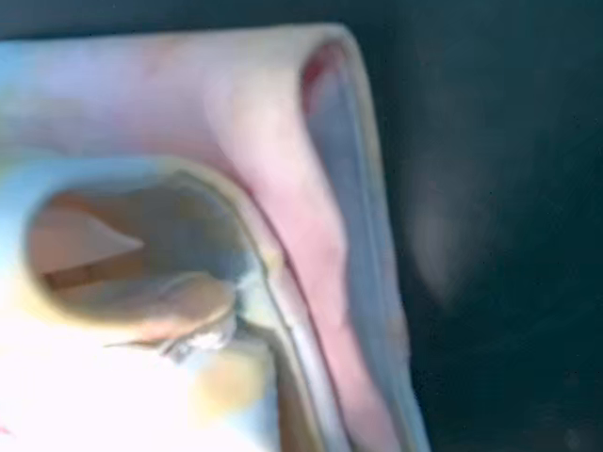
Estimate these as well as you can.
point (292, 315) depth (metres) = 0.087
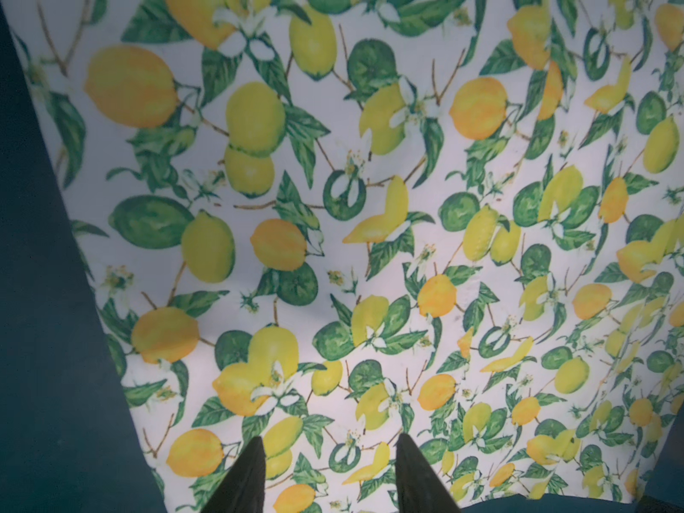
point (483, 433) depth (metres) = 0.185
